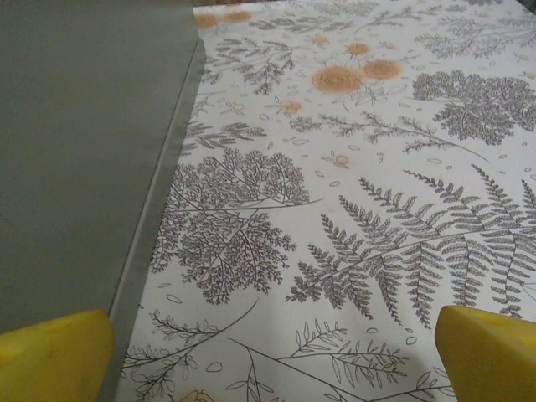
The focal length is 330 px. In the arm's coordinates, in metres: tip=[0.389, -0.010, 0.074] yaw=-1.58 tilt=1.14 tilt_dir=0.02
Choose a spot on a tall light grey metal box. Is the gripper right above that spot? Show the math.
Tall light grey metal box: pixel (101, 74)
Going straight down, the gripper lands at: (281, 374)
Offset right in the picture ≈ -0.069 m
Offset up in the picture ≈ 0.094 m
Picture right, in the arm's axes = (cos(yaw), sin(yaw)) = (cos(-1.58), sin(-1.58)) = (-0.009, -1.000)
Picture up, in the arm's axes = (-sin(yaw), cos(yaw)) = (1.000, -0.009)
Move = offset right × picture right + offset up × picture up = -0.069 × (-0.009, -1.000) + 0.094 × (1.000, -0.009) = (0.095, 0.068) m
Target = tip + move = (0.389, -0.010) + (0.095, 0.068) = (0.484, 0.058) m
Length of the move = √(0.095² + 0.068²) = 0.117 m
Lined up (within 0.02 m)? 0.117 ≥ 0.02, so no
